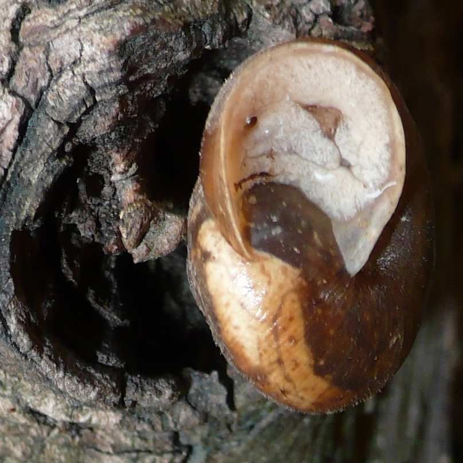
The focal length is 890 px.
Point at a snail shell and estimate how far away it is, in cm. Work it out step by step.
Position in the image: (311, 226)
Edge pixels: (302, 40), (320, 409)
Size in pixels = √((320 − 302)² + (409 − 40)²) = 369 px
Actual size ≈ 2.3 cm
Depth = focal length × actual size / size in pixels = 890 × 2.3 / 369 = 5.5 cm
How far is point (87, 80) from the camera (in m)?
0.054
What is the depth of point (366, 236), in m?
0.056
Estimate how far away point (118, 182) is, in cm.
5.9
